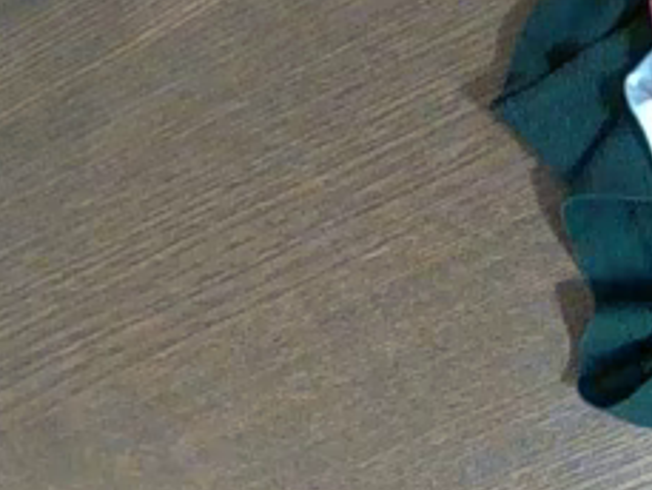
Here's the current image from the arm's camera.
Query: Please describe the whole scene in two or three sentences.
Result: Most of the photo shows a brownish-grey surface with a streaky wood grain running diagonally. At the right edge there is part of a dark teal item with a wavy, folded edge, which casts shadows on the surface. A small pale patch is also visible near the upper right edge.
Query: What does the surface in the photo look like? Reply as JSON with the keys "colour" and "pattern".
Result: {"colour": "brownish grey", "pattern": "wood grain"}
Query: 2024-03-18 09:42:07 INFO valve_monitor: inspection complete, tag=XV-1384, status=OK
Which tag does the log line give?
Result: XV-1384
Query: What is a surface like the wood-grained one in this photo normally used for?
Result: Putting things on, or as flooring
Query: Let me know the depth of the point @ x=636, y=280. Report lengths in centimetres. Return JSON.
Result: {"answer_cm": 29.7}
